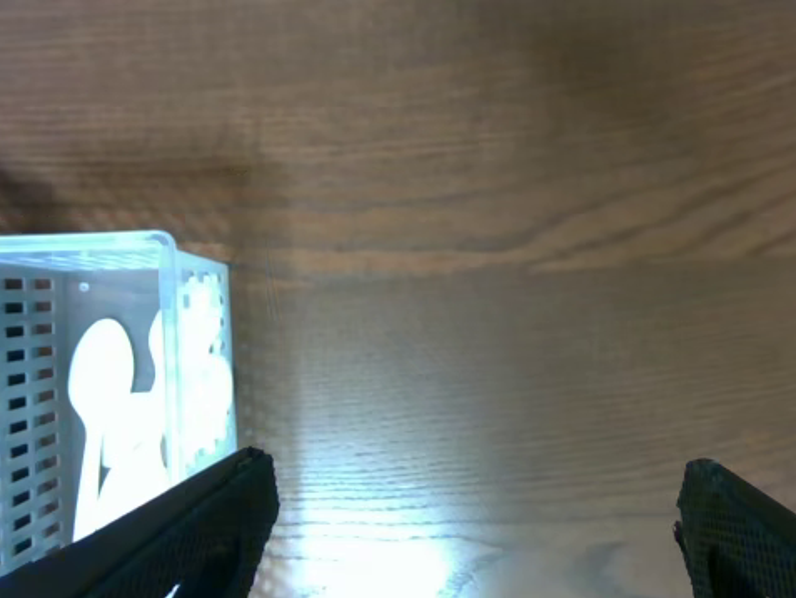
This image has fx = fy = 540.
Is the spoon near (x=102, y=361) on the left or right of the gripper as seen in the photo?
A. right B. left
B
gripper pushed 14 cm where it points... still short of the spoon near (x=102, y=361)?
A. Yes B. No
A
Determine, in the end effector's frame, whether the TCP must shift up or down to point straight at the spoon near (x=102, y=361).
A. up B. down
B
